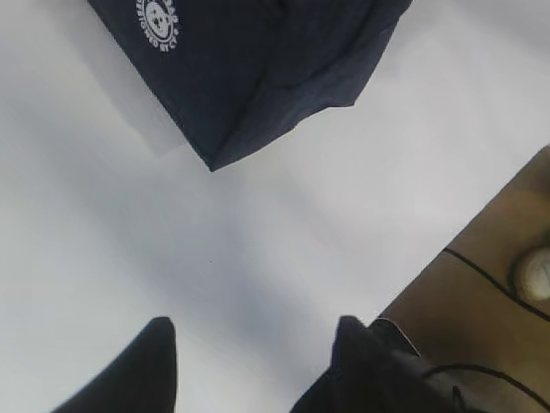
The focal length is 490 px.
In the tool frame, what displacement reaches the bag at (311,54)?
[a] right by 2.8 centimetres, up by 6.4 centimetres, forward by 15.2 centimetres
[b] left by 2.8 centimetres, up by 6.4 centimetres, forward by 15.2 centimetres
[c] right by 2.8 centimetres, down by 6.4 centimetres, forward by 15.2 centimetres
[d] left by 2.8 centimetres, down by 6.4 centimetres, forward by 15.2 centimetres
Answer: a
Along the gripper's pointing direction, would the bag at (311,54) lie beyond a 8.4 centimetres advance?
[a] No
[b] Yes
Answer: b
